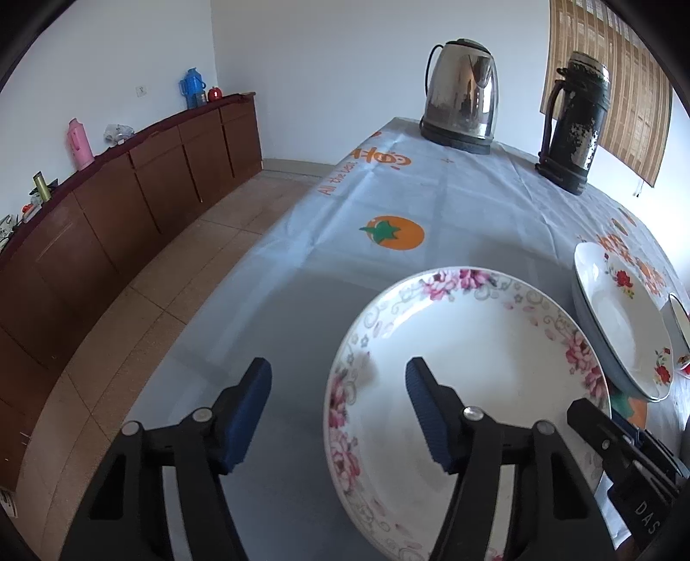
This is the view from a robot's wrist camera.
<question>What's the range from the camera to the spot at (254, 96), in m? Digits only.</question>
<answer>1.693</answer>
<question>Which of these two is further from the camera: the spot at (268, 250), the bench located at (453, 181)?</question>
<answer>bench located at (453, 181)</answer>
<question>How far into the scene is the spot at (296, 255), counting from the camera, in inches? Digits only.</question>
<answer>8.2</answer>
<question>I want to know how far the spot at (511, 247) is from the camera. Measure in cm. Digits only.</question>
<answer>22.1</answer>
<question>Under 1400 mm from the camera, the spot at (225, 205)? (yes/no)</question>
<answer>No.</answer>
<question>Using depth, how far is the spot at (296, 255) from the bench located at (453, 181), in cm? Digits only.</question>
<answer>24.9</answer>
